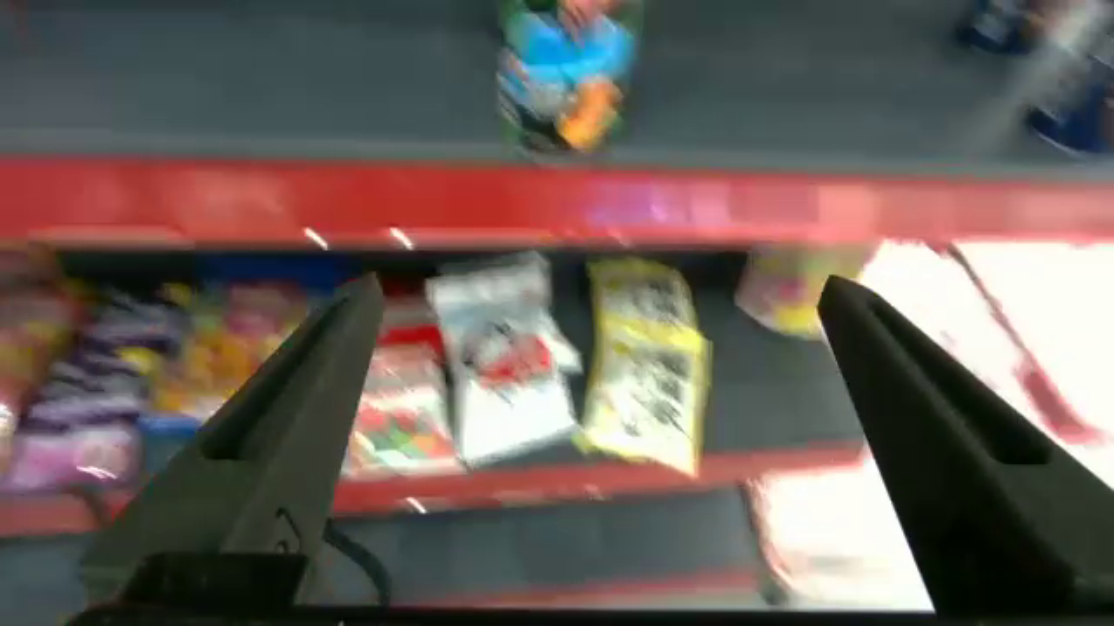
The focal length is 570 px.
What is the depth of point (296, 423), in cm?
8.2
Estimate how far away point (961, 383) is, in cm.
9.0
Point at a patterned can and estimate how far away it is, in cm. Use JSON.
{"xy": [566, 70], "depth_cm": 25.8}
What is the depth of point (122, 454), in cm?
57.8
